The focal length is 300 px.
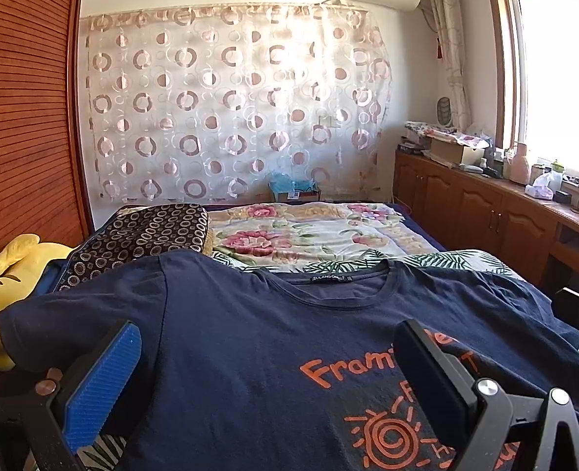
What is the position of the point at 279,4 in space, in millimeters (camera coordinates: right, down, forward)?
(-32, -1581, 1628)

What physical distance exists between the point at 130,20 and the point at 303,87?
132.1 centimetres

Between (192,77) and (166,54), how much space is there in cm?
25.8

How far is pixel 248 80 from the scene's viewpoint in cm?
181.9

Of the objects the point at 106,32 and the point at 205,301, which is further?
the point at 106,32

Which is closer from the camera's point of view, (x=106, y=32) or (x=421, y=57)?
(x=106, y=32)

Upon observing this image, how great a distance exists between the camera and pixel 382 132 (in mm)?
2103

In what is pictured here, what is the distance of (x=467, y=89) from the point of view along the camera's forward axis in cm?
169.8

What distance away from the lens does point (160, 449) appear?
159mm

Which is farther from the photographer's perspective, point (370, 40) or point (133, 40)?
point (370, 40)

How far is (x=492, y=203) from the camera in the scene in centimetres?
132.3

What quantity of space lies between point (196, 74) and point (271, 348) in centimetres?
194.5

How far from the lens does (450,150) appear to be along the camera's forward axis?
1613mm

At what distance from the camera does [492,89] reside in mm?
1480

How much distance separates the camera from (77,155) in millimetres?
1002

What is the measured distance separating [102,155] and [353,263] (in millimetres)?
2008

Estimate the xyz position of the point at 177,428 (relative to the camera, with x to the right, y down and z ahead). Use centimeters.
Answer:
(-7.9, 14.2, 17.8)

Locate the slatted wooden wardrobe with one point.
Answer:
(4, 106)
